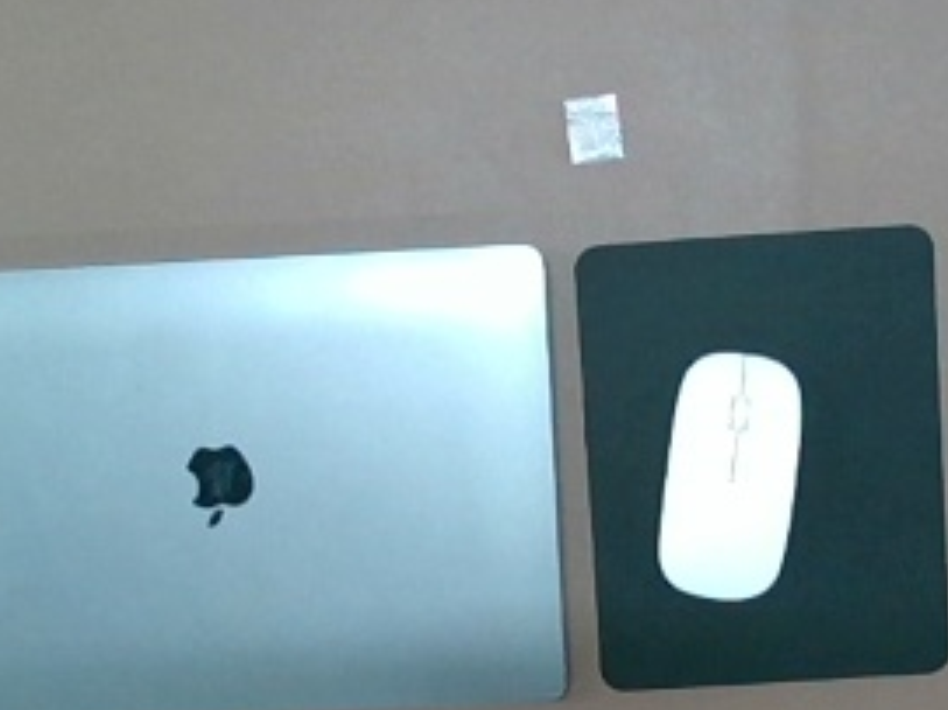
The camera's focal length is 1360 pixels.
straight-line distance the small white scrap at (596, 127) to the white mouse at (736, 421):
14.8 cm
camera depth of the small white scrap at (596, 127):
61.5 cm
the white mouse at (736, 421) z distance from camera:
62.3 cm
the white mouse at (736, 421) width, estimated:
6.0 cm
the white mouse at (736, 421) overall length:
11.5 cm
